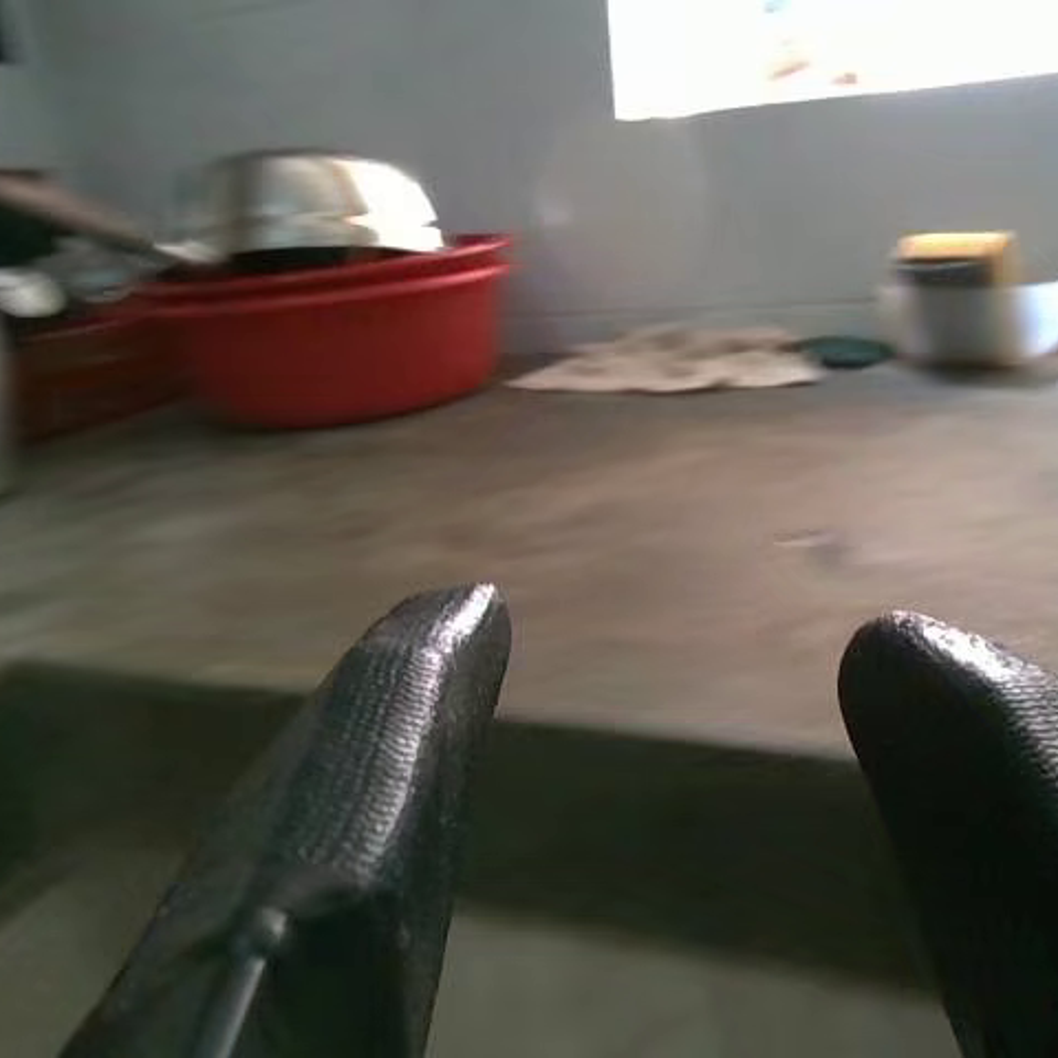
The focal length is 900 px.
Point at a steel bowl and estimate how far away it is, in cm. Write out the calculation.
Pixel: (258, 199)
Endpoints: (174, 206), (427, 197)
Apparent size = √((427 - 174)² + (206 - 197)²) = 253 px
Real size ≈ 17.5 cm
Distance = focal length × real size / apparent size = 900 × 17.5 / 253 = 62.3 cm
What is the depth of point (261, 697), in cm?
27.9
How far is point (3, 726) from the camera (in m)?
0.320
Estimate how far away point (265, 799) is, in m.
0.062
